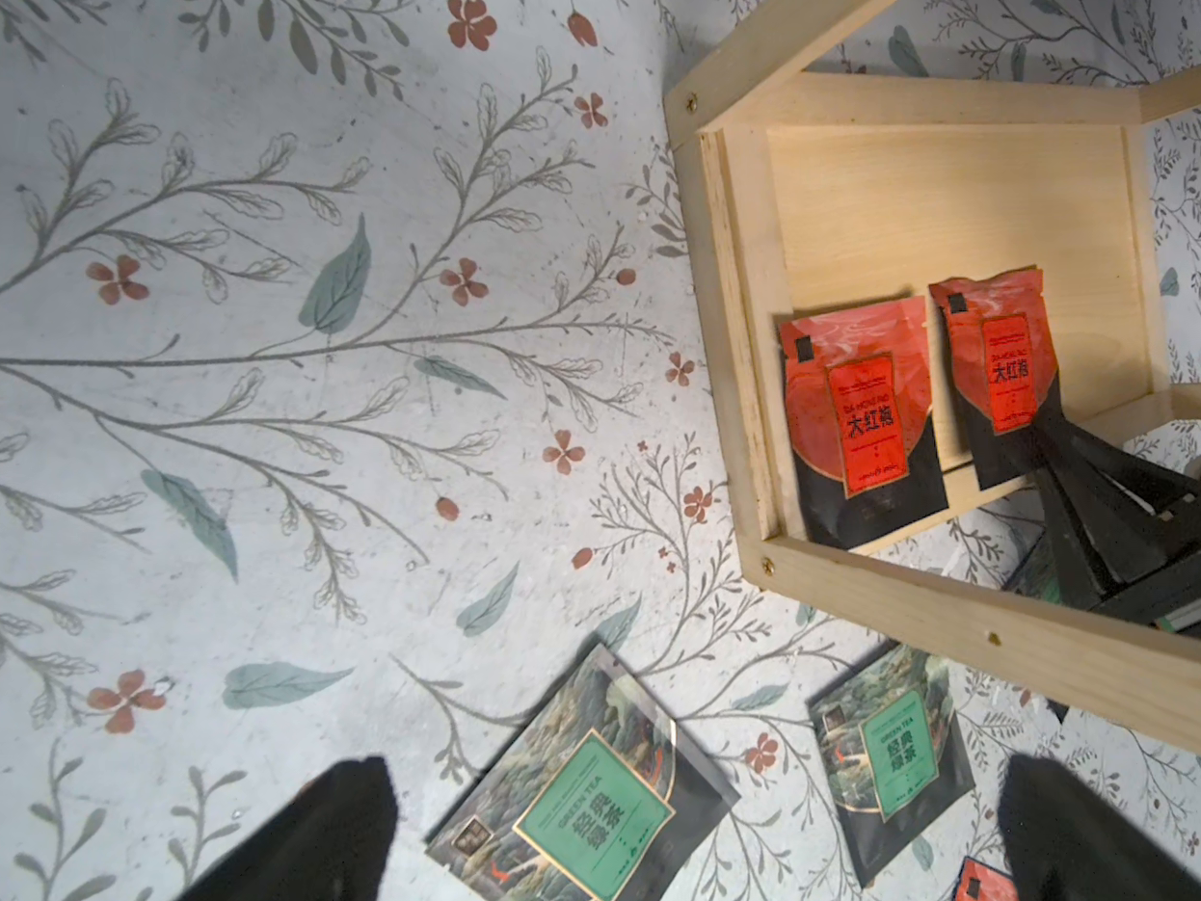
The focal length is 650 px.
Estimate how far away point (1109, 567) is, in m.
0.269
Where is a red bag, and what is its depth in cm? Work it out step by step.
Location: (859, 385)
Edge pixels: (850, 310), (875, 538)
Apparent size = √((875 − 850)² + (538 − 310)²) = 229 px
Physical size ≈ 8.8 cm
Depth = focal length × physical size ÷ apparent size = 650 × 8.8 ÷ 229 = 25.0 cm
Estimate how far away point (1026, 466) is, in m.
0.305
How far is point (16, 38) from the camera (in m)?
0.159
